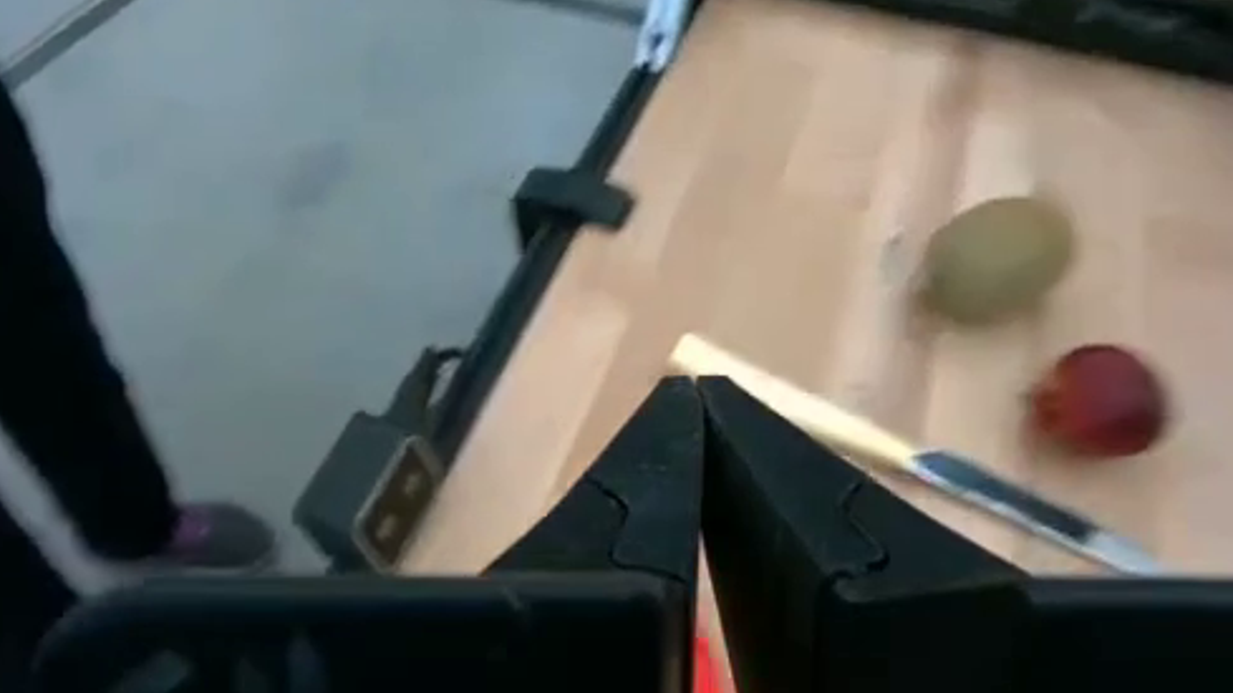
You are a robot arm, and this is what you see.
If each object's y is its pixel distance from the top edge of the image, which is nearer zero, the kiwi or the fruit at pixel 1098,401?
A: the fruit
B: the kiwi
Answer: B: the kiwi
To blur out the kiwi for privacy, which half of the image should I blur, right or left?
A: right
B: left
Answer: A: right
Should a person facing the camera turn left to look at the kiwi?
A: yes
B: no
Answer: A: yes
If arms enter from the left and right edges of the photo and the nearer arm always does the grasp, should the right arm take the fruit at pixel 1098,401?
A: yes
B: no
Answer: A: yes
